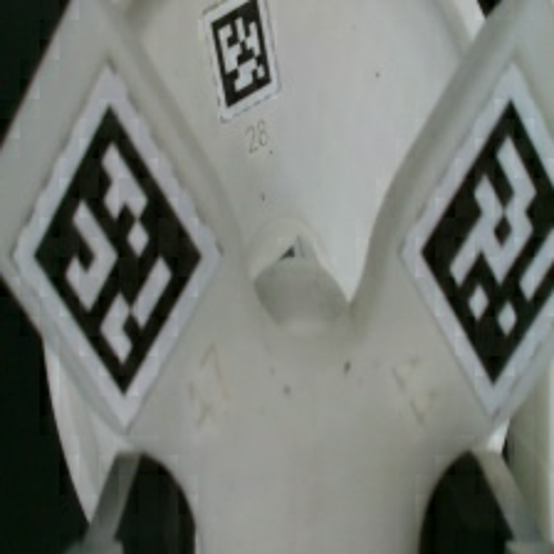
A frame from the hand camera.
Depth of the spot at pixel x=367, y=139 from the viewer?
Its depth is about 14.3 centimetres.

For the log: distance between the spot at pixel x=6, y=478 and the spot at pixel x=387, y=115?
The distance is about 19.6 centimetres.

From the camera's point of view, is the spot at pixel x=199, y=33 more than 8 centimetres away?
yes

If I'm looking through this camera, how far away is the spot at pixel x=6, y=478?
The spot at pixel x=6, y=478 sits about 18.6 centimetres away.

